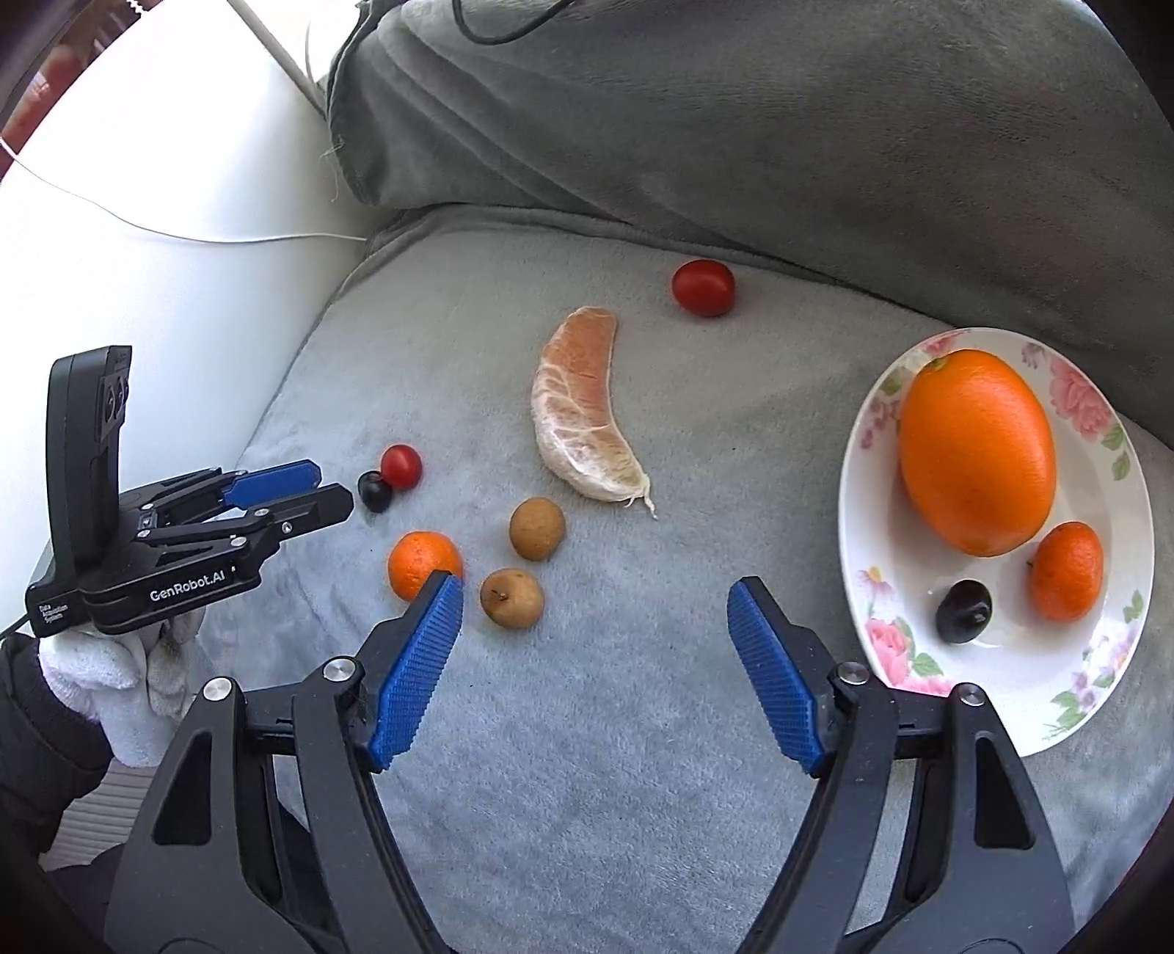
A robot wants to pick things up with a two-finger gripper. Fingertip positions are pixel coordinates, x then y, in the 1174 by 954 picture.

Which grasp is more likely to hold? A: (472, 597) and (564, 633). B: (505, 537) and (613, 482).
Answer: A

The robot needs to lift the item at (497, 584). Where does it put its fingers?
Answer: [[468, 620], [576, 575]]

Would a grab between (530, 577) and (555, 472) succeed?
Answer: No

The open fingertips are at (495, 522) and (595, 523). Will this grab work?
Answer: Yes

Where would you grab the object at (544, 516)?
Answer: [[478, 538], [614, 525]]

